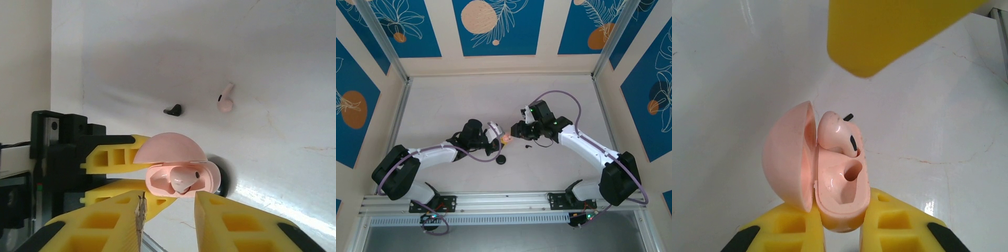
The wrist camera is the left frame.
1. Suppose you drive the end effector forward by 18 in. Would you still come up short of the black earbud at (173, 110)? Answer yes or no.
no
